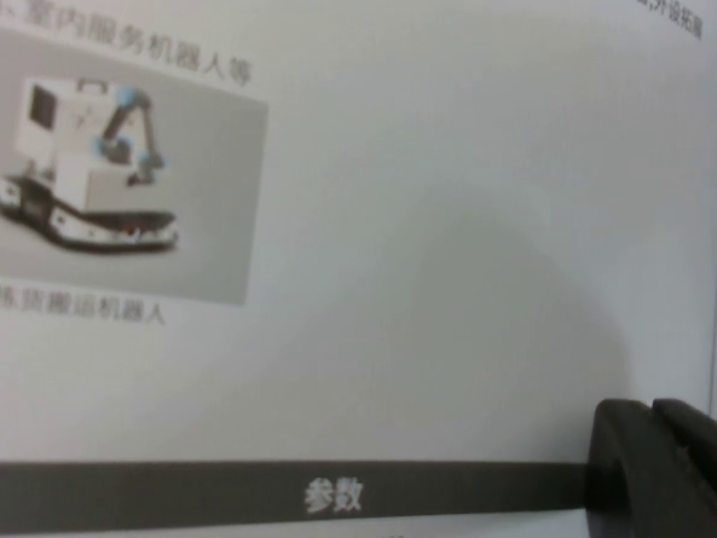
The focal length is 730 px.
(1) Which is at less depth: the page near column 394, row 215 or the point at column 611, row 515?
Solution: The point at column 611, row 515 is nearer the lens.
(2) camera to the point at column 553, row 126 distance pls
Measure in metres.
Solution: The point at column 553, row 126 sits about 0.154m away.
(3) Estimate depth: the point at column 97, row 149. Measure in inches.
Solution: That's 4.5in.
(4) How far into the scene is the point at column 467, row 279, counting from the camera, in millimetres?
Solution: Somewhere near 145mm.
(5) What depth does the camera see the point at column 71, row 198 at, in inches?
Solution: About 4.5in.
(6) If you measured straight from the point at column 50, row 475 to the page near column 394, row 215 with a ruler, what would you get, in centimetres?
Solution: ~7.2cm
